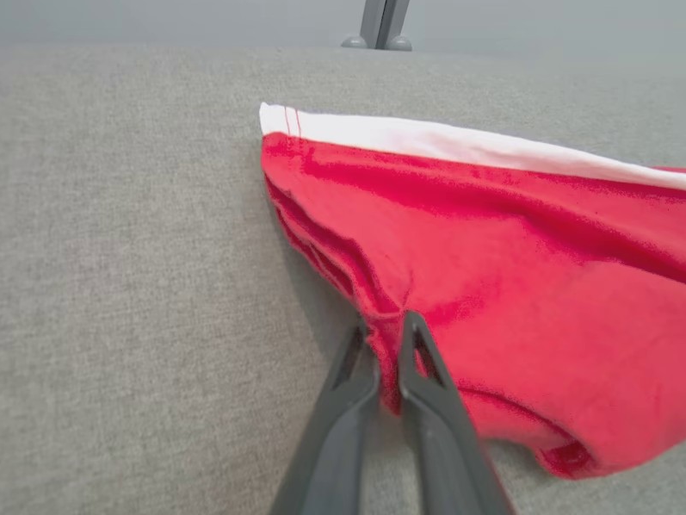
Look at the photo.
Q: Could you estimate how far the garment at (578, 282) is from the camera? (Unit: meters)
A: about 0.164 m
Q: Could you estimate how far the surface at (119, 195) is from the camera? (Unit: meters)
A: about 0.185 m
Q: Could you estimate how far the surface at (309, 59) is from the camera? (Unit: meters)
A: about 0.293 m
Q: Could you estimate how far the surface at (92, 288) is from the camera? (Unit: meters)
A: about 0.157 m
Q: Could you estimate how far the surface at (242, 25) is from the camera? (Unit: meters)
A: about 0.537 m
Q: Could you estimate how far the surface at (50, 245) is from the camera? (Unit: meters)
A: about 0.166 m
